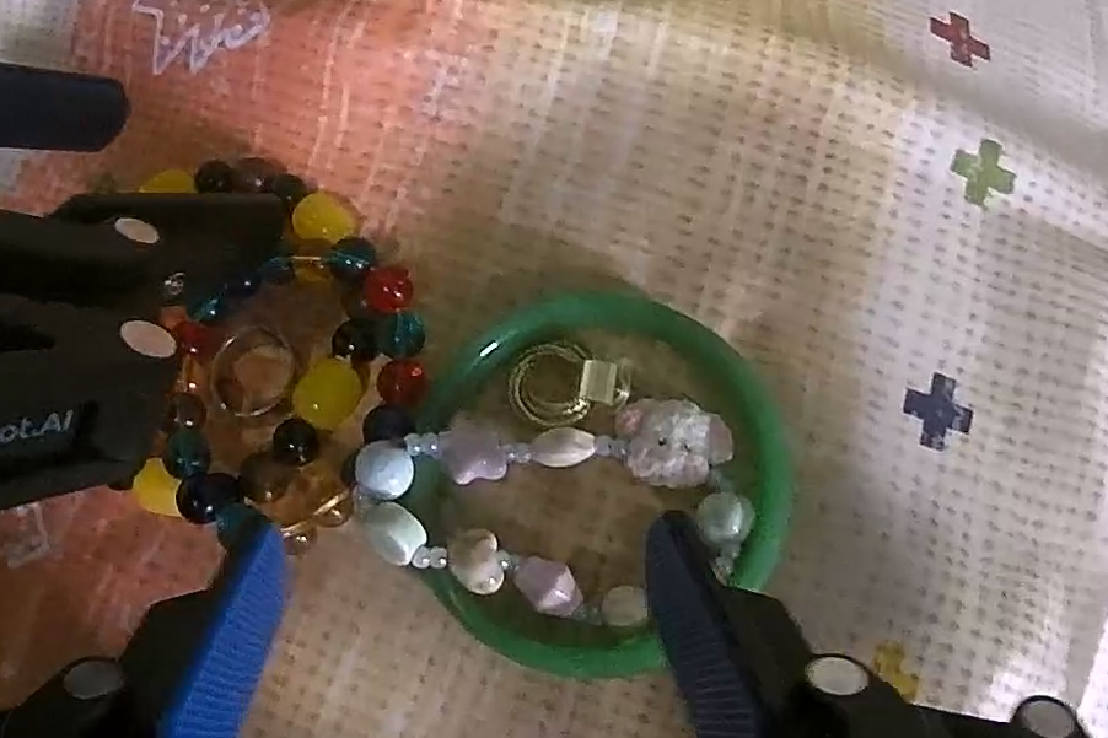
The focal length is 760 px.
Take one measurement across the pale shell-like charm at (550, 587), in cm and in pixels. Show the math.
Real size: about 1.4 cm
Opposite edges: (523, 559), (575, 612)
Apparent size = sqrt((575 - 523)^2 + (612 - 559)^2) = 74 px
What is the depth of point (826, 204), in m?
0.15
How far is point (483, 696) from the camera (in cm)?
12.9
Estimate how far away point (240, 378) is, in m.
0.15
